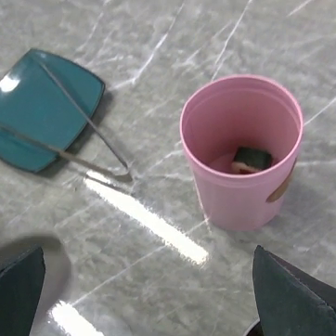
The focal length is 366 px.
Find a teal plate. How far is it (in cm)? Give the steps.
Pixel: (27, 102)
Opposite edges: (0, 159), (73, 62)
Span in the image = sqrt((73 - 0)^2 + (159 - 62)^2) = 121 px
Actual span: about 18.6 cm
Distance from the camera = focal length * actual span / span in the image = 366 * 18.6 / 121 = 56.3 cm
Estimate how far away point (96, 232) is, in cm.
48.6
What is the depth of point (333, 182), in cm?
43.9
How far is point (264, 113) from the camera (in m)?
0.366
